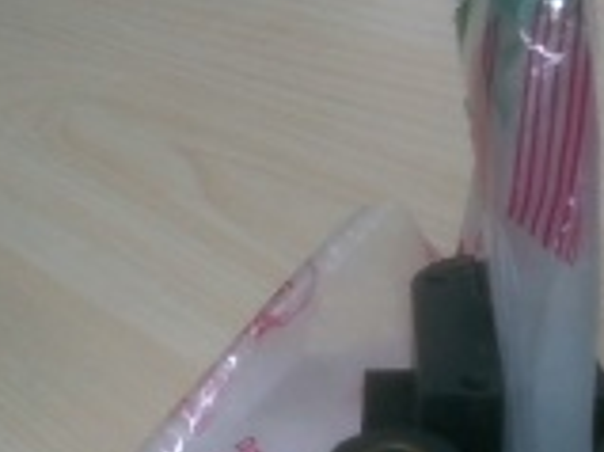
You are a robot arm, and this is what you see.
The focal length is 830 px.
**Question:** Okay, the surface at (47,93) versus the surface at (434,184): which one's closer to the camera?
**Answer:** surface at (434,184)

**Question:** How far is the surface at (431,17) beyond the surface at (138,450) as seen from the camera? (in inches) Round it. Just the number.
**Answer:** 7

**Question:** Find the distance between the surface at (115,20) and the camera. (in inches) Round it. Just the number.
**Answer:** 17

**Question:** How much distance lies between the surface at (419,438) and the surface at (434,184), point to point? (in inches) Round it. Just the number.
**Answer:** 8

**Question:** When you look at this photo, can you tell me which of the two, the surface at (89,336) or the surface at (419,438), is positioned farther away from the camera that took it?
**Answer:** surface at (89,336)

